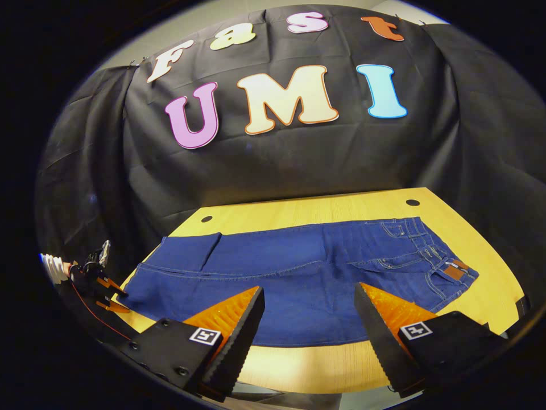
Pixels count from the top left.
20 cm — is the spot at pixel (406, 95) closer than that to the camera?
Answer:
no
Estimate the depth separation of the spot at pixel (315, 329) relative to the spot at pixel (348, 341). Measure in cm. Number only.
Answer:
4.1
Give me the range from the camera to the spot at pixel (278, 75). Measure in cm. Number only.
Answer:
54.4
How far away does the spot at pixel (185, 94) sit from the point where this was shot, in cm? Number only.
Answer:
59.6
